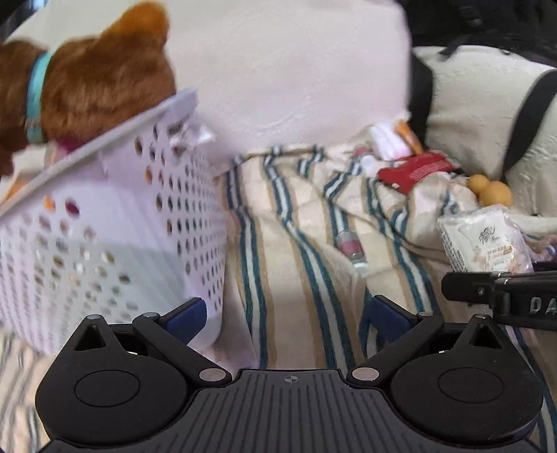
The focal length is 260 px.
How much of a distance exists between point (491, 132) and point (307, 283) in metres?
0.316

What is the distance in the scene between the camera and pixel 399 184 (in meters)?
0.281

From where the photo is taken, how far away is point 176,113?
0.135 meters

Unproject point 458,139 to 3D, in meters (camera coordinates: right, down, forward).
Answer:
(0.265, -0.149, 0.319)

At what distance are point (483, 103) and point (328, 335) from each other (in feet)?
1.189

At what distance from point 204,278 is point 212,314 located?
29mm

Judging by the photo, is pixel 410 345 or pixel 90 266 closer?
pixel 410 345

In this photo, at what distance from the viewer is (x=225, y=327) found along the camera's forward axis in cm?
19.9

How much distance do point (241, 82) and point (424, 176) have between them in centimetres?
27.8

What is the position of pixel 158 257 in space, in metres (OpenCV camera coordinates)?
(-0.070, 0.012, 0.125)

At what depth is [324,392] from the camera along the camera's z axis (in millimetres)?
55

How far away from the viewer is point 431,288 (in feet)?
0.593

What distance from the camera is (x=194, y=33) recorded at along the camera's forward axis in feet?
0.899

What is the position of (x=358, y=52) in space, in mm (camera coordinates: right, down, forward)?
(109, -287, 321)

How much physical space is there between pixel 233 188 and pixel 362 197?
17.5 centimetres

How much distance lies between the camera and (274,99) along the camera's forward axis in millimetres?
340

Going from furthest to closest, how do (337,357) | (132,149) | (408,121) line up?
(408,121) → (337,357) → (132,149)

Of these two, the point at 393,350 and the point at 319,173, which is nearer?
the point at 393,350

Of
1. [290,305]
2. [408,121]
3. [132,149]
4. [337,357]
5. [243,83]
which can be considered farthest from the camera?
[408,121]

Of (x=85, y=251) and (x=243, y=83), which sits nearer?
(x=85, y=251)

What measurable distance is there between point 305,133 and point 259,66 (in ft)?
0.418

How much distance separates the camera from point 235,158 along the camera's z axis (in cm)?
37.1

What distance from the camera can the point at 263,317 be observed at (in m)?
0.201
